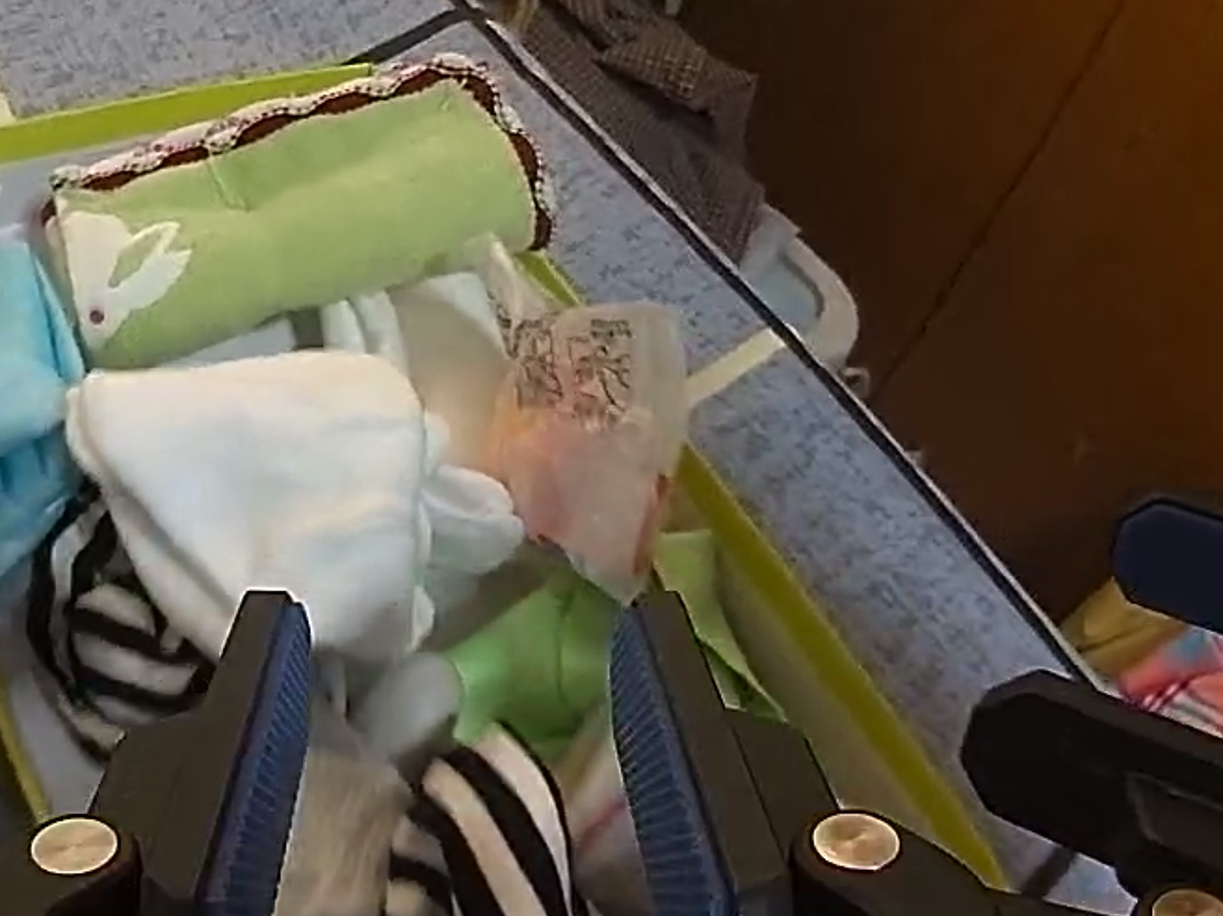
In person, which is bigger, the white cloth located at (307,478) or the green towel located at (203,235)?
the green towel

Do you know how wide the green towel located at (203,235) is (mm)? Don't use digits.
fifty millimetres

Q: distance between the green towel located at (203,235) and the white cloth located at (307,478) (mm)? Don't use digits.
ninety-three millimetres

